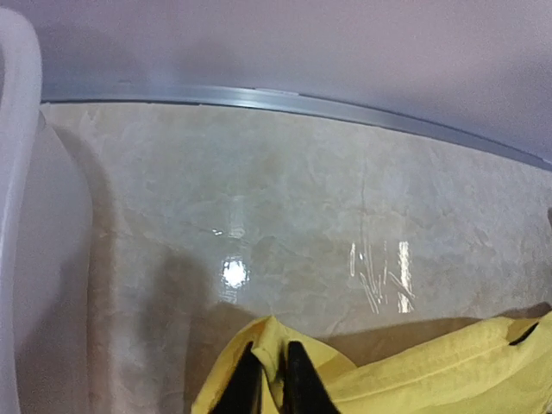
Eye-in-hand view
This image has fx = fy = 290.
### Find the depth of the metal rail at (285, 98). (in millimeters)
From the lens, the metal rail at (285, 98) is about 266 mm away.

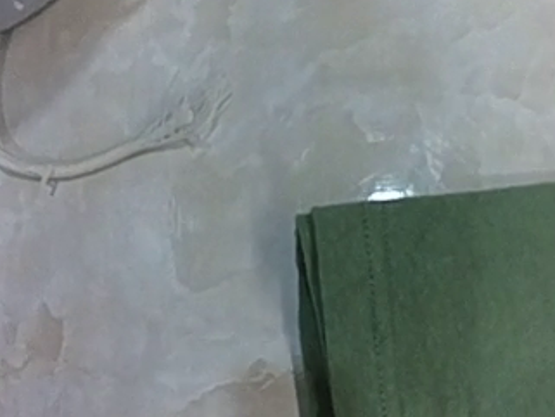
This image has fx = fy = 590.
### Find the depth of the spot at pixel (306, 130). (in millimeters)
From the lens, the spot at pixel (306, 130) is about 201 mm away.

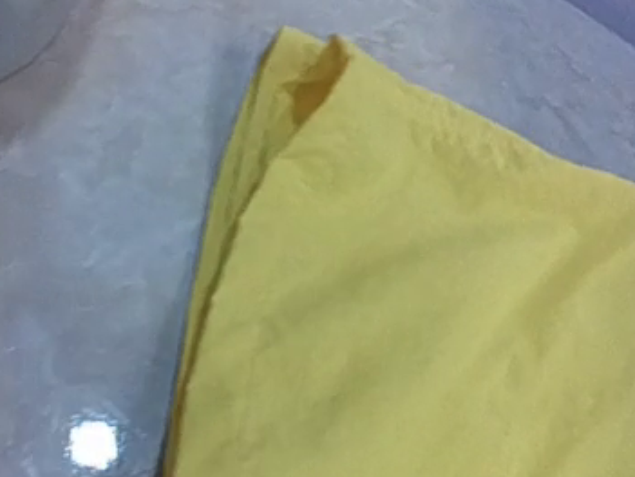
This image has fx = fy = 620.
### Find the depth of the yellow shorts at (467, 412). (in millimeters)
From the lens, the yellow shorts at (467, 412) is about 259 mm away.

